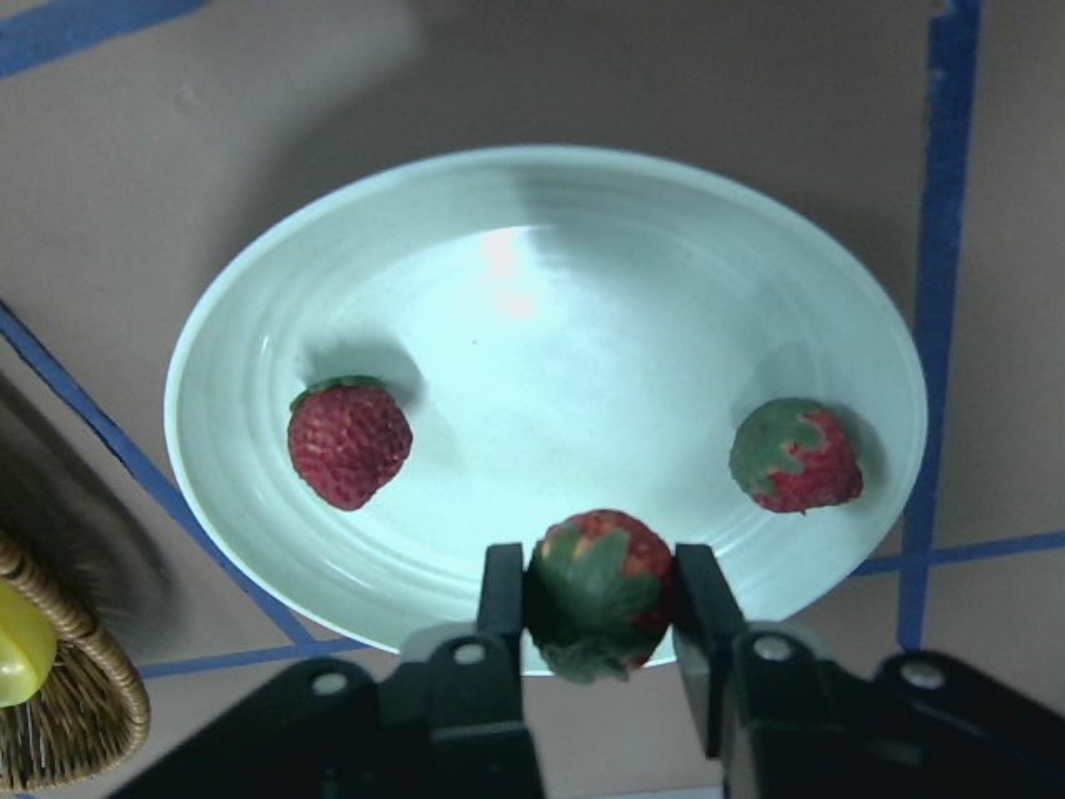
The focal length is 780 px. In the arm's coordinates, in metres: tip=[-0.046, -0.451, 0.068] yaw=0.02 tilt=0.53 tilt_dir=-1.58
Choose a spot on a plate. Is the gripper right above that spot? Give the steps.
Plate: at (574, 315)
Where the gripper would land: (601, 586)
Error right in the image ≈ -0.006 m
Error up in the image ≈ 0.021 m
Image right, in the arm's axes = (cos(yaw), sin(yaw)) = (cos(0.02), sin(0.02)) = (1.000, 0.020)
Image up, in the arm's axes = (-sin(yaw), cos(yaw)) = (-0.020, 1.000)
Move = error right × image right + error up × image up = -0.006 × (1.000, 0.020) + 0.021 × (-0.020, 1.000) = (-0.006, 0.021) m
Goal = tip + move = (-0.046, -0.451) + (-0.006, 0.021) = (-0.052, -0.430) m
Distance to move = √((-0.006)² + 0.021²) = 0.022 m
Lined up (within 0.02 m)? 0.022 ≥ 0.02, so no
